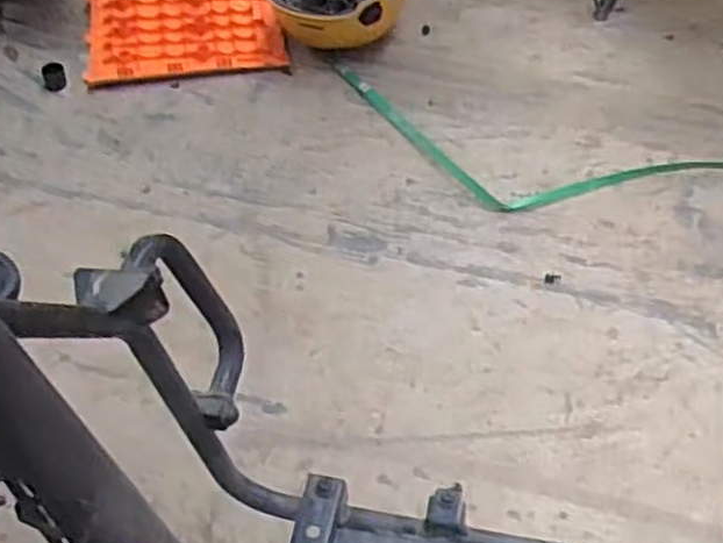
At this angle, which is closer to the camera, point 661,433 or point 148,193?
point 661,433

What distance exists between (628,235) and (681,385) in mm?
254

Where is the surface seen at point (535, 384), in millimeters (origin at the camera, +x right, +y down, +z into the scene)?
(213, 138, 1055)

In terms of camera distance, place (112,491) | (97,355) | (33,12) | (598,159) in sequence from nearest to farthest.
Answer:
(112,491) → (97,355) → (598,159) → (33,12)

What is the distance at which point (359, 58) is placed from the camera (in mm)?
1446

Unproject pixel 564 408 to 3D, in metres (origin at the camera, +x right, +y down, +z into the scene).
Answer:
(0.243, 0.164, 1.035)

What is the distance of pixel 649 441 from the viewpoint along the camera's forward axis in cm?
101.1

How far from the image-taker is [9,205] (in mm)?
1203

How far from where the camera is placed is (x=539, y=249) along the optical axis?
3.935ft

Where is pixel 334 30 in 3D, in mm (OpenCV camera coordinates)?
(-44, -392, 1382)

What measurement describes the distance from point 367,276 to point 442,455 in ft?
0.89

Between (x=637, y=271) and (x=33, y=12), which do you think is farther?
(x=33, y=12)

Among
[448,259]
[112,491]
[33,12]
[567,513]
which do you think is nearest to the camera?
[112,491]

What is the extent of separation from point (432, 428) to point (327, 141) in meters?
0.50

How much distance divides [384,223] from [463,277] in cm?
14.4

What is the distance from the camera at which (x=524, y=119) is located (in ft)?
4.60

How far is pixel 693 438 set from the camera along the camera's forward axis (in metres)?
1.01

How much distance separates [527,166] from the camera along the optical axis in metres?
1.32

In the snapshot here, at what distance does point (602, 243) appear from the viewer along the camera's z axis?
1216mm

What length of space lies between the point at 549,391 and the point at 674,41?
32.56 inches

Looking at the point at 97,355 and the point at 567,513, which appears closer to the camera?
the point at 567,513

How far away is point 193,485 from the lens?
960mm

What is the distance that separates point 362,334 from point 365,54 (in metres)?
0.58
